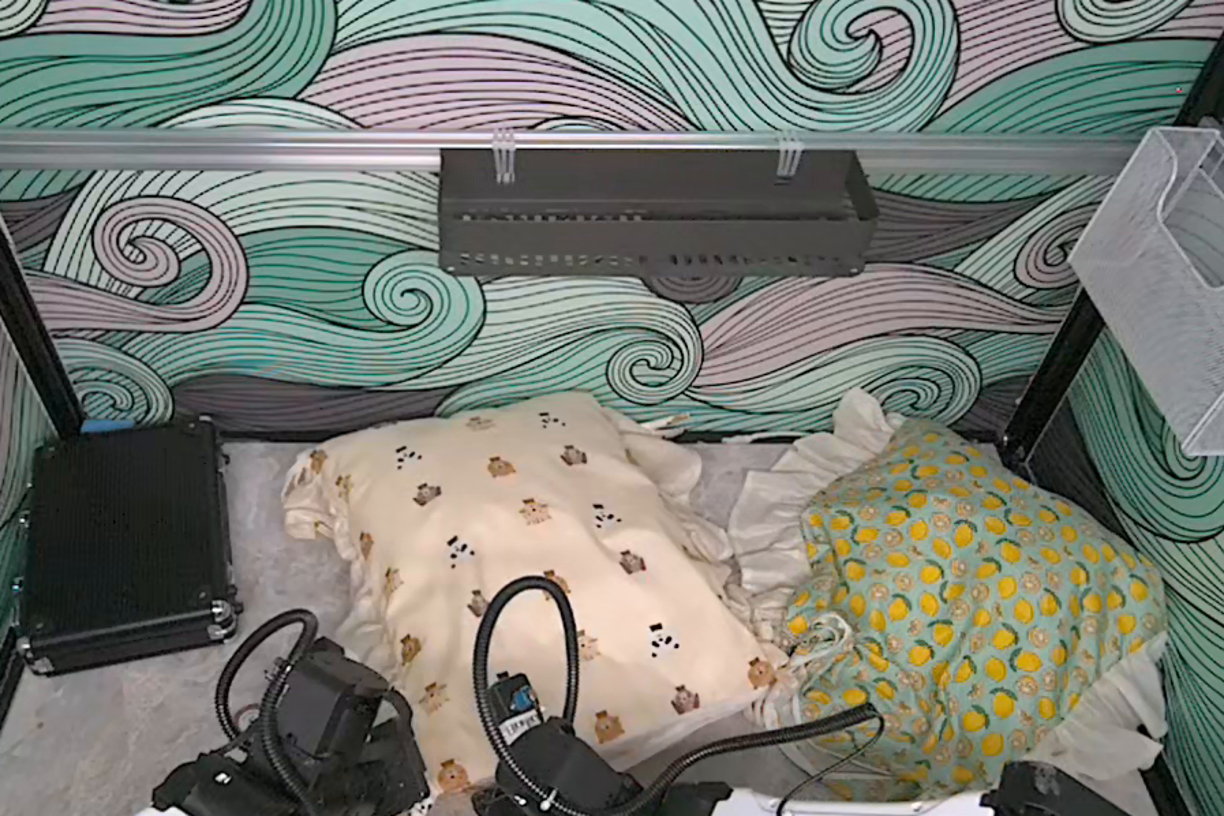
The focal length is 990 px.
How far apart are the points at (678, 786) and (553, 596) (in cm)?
17.0
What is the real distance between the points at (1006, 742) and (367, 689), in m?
0.628
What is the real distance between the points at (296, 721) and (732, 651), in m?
0.480
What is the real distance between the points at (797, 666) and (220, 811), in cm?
58.8
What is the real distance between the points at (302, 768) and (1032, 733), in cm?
68.9
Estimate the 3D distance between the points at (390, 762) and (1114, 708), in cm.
72.6
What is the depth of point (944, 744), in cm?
93.9
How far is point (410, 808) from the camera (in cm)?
74.1
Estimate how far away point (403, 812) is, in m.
0.740
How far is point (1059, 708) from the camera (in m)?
0.945
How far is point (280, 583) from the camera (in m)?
1.099
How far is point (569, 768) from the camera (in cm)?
64.5
